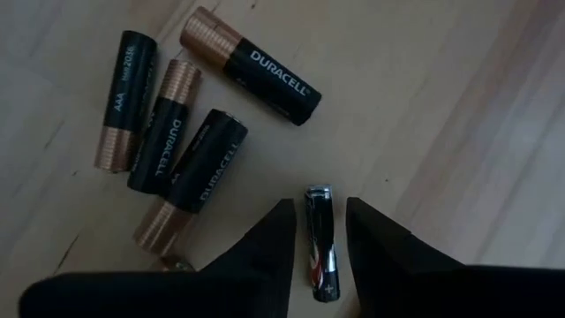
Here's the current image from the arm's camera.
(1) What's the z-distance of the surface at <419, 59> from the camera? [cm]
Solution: I'd say 11.6 cm.
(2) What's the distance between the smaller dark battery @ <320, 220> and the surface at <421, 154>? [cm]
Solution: They're about 5.3 cm apart.
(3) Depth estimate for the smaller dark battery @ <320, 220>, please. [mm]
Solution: I'd estimate 104 mm.
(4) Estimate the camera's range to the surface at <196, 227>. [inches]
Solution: Estimated at 3.9 in.
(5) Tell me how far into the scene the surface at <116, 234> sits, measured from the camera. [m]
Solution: 0.094 m.
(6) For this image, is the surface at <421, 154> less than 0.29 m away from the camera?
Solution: Yes.
